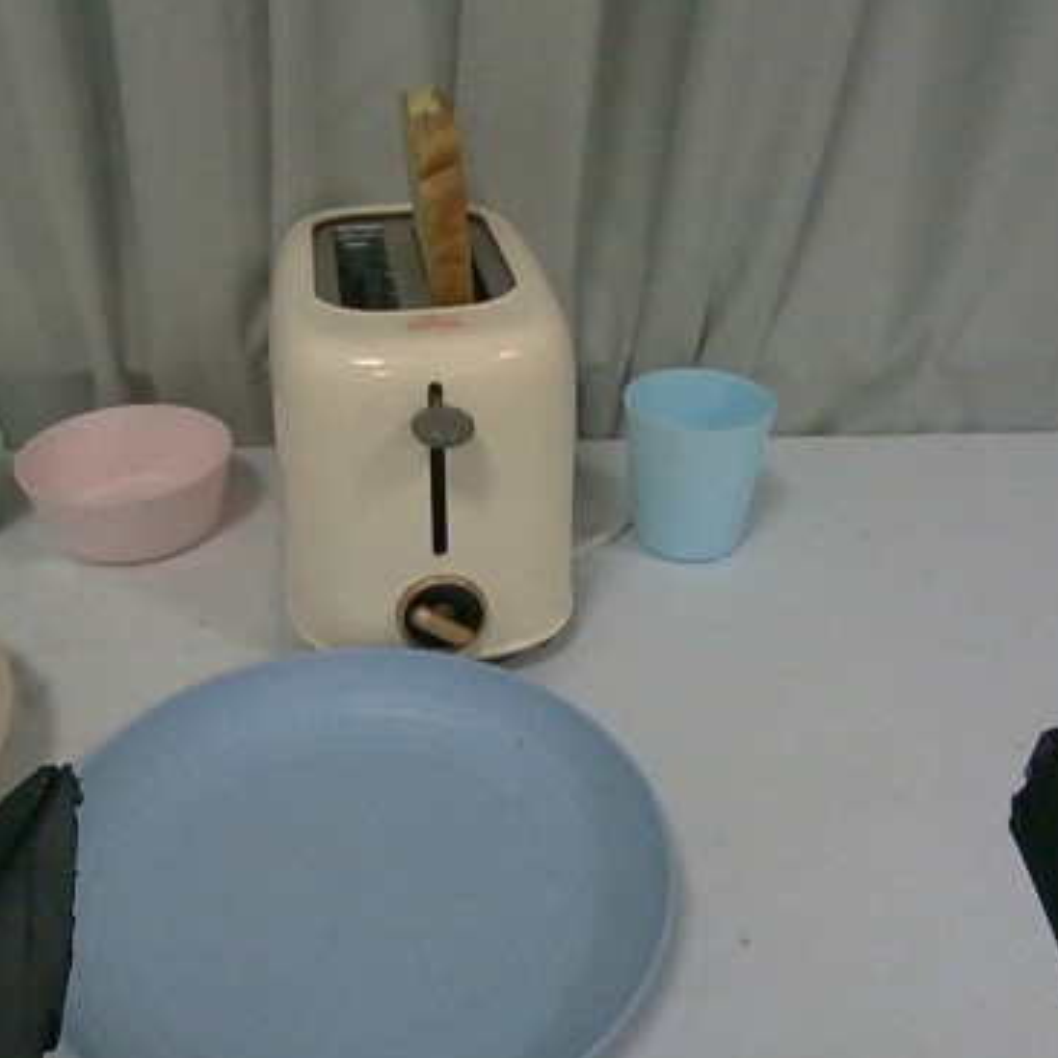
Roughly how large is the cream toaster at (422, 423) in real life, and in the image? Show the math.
Real size ~ 18.1 cm
Endpoints: (422, 255), (422, 646)
Size in the image = 646 - 255 = 391 px
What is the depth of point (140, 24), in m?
0.566
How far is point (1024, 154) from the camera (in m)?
0.614
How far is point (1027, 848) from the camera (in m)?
0.098
